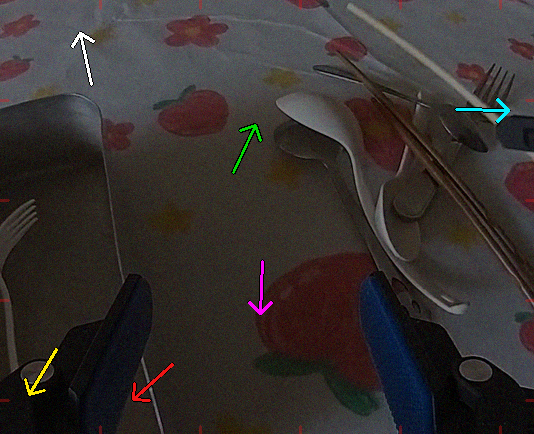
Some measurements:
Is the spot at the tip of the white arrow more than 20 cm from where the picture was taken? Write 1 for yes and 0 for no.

1

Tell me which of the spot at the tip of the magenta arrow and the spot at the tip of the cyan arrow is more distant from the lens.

spot at the tip of the cyan arrow

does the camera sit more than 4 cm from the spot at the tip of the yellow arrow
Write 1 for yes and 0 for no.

1

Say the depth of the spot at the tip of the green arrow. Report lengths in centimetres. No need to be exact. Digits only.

30

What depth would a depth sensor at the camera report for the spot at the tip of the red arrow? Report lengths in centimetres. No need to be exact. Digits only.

19

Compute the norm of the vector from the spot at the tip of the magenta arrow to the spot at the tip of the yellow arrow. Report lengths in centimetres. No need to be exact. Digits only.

16

